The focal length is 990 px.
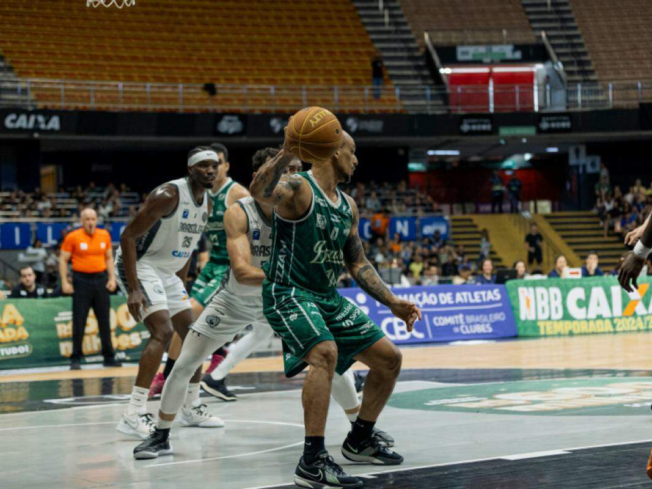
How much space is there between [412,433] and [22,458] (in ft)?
8.78

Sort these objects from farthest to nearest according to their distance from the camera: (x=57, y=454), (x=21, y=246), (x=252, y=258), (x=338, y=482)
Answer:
1. (x=21, y=246)
2. (x=252, y=258)
3. (x=57, y=454)
4. (x=338, y=482)

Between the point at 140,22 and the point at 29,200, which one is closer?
the point at 29,200

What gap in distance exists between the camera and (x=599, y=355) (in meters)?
13.8

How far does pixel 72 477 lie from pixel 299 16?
3169 centimetres

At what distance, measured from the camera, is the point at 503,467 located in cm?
555

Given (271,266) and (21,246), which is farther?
(21,246)

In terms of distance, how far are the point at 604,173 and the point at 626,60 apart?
4155 mm

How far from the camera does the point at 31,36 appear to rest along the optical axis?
31.3m

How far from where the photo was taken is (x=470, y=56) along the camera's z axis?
3615 cm

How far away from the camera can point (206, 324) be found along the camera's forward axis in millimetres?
6870

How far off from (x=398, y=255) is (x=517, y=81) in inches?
556

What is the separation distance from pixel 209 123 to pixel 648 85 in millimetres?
14788

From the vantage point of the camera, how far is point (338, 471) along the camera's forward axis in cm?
529

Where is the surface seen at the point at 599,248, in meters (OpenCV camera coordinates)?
(8.89, 0.13, 32.01)

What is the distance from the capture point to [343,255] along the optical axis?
5968mm

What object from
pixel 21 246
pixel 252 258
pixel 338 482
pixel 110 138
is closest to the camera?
pixel 338 482

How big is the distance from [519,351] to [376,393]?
9443 millimetres

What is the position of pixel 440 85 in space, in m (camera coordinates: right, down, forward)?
(3.98, -5.53, 34.42)

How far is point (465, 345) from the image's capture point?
1658 cm

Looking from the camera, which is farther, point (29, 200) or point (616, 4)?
point (616, 4)

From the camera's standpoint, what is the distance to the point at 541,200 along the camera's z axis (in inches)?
1644

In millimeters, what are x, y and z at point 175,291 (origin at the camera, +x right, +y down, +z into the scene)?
(-1231, 383, 8118)
